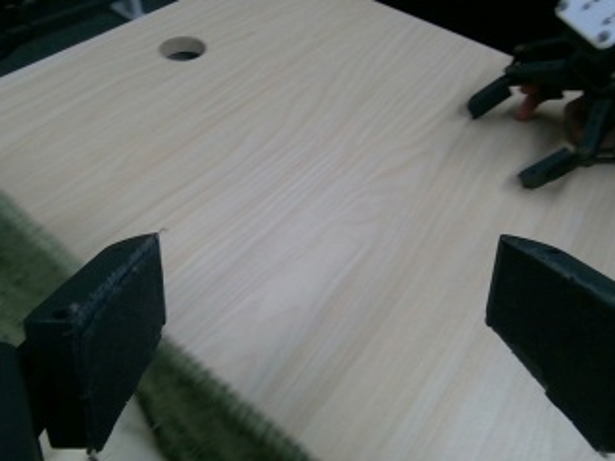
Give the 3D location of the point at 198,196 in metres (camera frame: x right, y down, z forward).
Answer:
(-0.084, -0.026, 0.318)

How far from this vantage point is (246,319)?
263mm

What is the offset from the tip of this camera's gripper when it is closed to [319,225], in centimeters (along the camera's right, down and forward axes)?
(0.4, -1.1, 20.0)

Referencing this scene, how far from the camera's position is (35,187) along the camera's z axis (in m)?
0.31

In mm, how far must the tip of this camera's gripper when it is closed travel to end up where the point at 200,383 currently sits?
54

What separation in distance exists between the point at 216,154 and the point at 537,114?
0.32 meters

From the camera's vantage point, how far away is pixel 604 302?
69 millimetres

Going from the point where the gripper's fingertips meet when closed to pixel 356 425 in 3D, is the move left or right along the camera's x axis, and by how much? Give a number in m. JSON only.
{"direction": "right", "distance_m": 0.022}

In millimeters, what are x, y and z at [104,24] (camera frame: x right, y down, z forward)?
(-812, -828, 1627)

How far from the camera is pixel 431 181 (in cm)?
35.3

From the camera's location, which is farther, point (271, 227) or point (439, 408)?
point (271, 227)

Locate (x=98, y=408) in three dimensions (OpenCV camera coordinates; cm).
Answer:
(-3.4, 2.9, 6.6)

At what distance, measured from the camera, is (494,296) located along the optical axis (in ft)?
0.31

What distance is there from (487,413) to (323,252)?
0.462 feet

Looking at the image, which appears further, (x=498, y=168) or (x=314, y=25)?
(x=314, y=25)

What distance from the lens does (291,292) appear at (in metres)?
0.28

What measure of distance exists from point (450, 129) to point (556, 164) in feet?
0.33

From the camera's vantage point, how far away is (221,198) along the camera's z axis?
12.56 inches

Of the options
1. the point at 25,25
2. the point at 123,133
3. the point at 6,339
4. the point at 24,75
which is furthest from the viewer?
the point at 25,25

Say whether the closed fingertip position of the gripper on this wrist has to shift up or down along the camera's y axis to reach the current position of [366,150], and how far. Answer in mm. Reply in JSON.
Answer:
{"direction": "up", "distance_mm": 78}

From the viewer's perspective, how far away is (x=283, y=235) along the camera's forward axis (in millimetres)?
305

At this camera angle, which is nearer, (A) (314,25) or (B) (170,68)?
(B) (170,68)

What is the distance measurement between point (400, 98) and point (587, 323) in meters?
0.38

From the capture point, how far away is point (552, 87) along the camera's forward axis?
381 mm

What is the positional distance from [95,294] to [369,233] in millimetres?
260

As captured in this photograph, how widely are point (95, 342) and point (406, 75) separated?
445mm

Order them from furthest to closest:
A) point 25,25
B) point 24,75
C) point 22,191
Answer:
point 25,25
point 24,75
point 22,191
